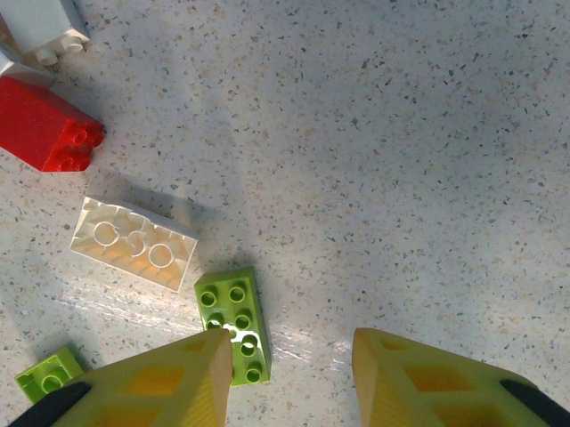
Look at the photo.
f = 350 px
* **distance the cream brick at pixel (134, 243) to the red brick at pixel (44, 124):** 0.07 meters
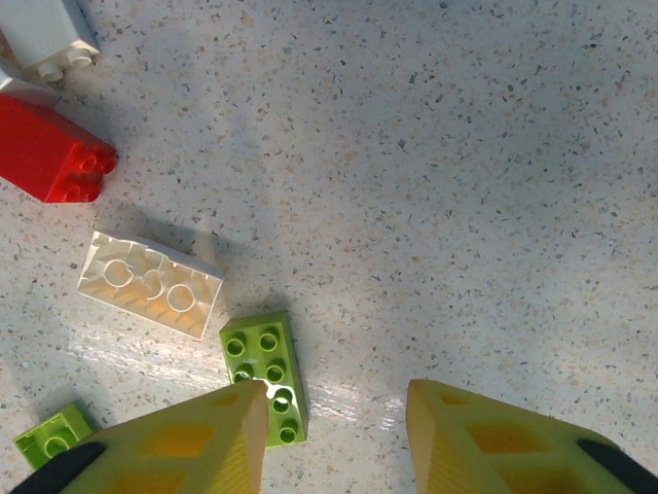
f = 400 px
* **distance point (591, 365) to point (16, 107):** 0.30 meters
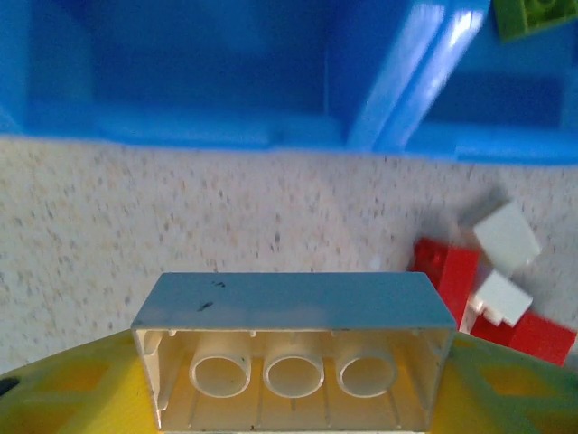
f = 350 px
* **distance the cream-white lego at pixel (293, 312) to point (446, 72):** 0.09 meters
